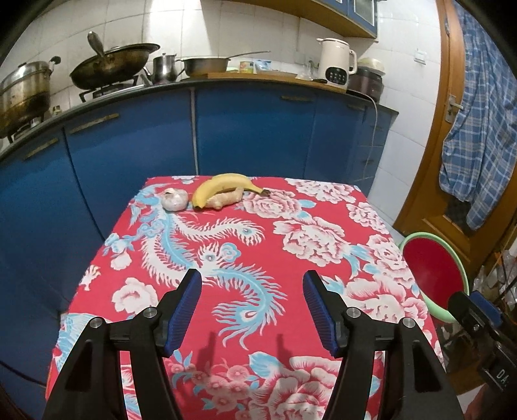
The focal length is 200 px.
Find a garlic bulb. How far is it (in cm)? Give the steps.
Location: (174, 199)
Edges: (174, 188), (174, 212)
Apparent size = 212 - 188 = 24 px
True size ~ 4.6 cm
Depth = focal length * true size / apparent size = 200 * 4.6 / 24 = 38.3 cm
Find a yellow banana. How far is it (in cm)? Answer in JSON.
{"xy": [223, 185], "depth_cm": 41.8}
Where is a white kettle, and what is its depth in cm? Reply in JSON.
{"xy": [336, 61], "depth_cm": 67.7}
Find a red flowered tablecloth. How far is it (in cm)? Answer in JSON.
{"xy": [290, 226], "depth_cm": 35.5}
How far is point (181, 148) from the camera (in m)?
0.537
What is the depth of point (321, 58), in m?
0.714
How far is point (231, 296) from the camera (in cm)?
24.2
